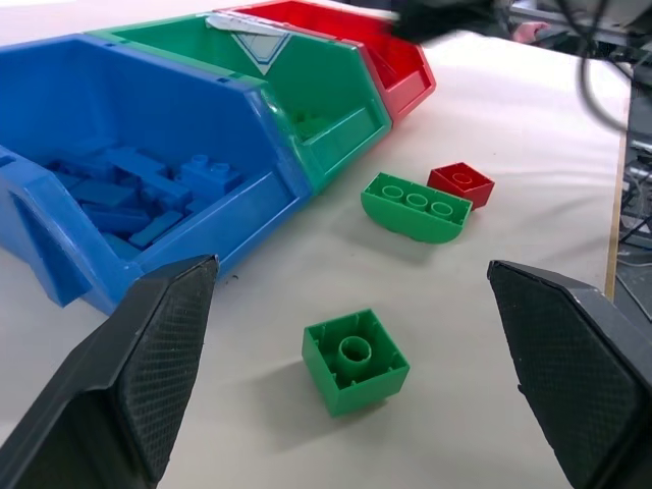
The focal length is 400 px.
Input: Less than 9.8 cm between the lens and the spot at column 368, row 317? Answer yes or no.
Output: No
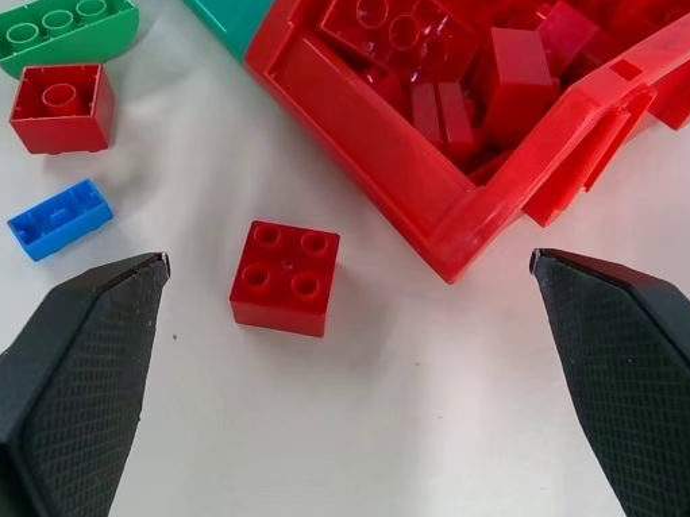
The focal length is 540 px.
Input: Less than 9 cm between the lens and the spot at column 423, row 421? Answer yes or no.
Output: No
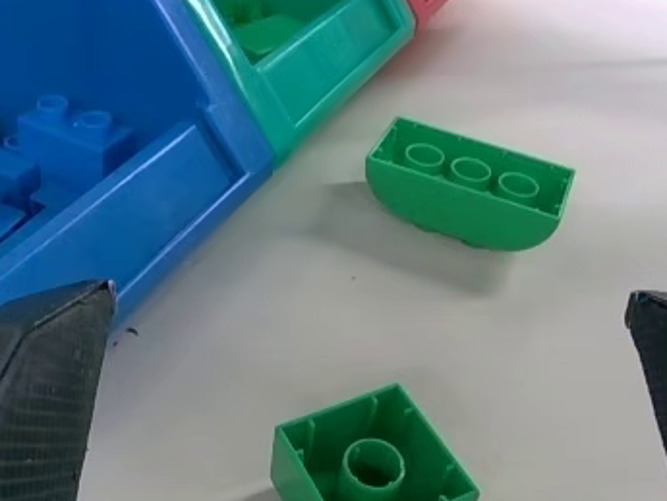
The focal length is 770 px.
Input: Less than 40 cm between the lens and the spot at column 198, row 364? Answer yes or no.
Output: Yes
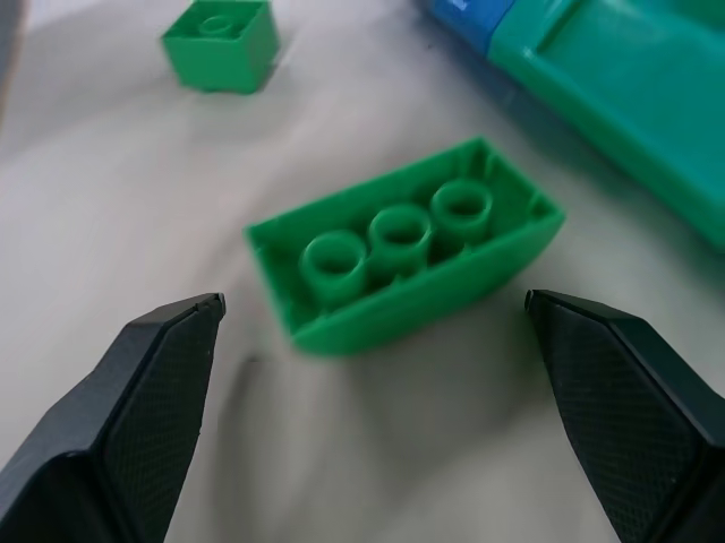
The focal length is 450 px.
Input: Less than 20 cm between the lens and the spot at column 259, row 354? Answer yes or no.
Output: Yes
